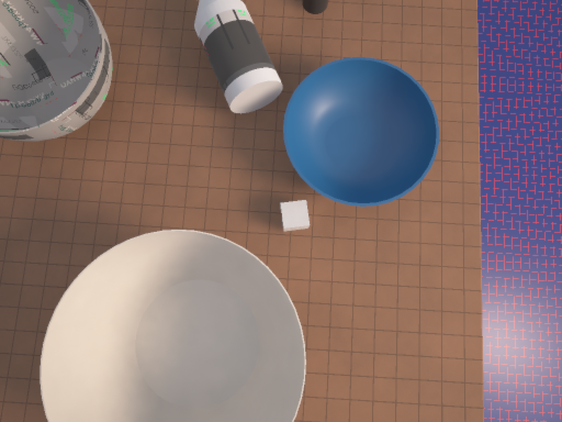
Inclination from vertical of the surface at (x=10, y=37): 32 degrees
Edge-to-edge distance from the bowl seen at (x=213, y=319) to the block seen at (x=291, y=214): 5.7 centimetres
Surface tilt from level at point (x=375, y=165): 5 degrees
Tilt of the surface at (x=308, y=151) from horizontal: 38 degrees
